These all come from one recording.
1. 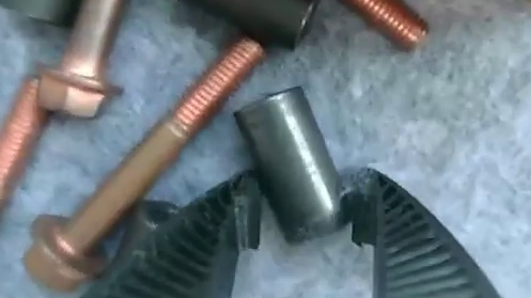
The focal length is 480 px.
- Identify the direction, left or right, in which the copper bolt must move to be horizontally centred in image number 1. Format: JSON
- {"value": "right"}
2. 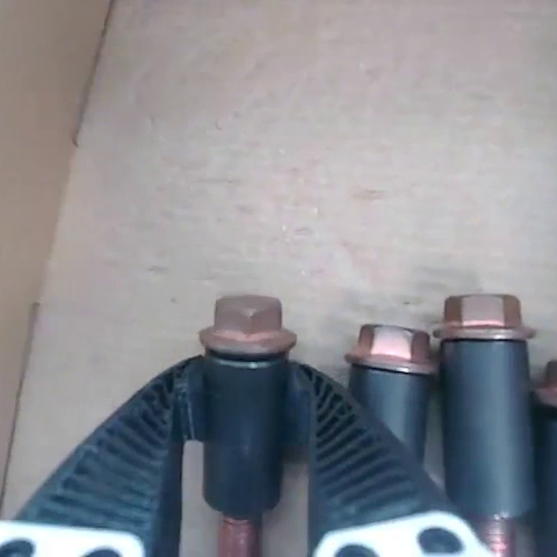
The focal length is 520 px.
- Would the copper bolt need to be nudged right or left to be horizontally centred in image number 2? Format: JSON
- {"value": "left"}
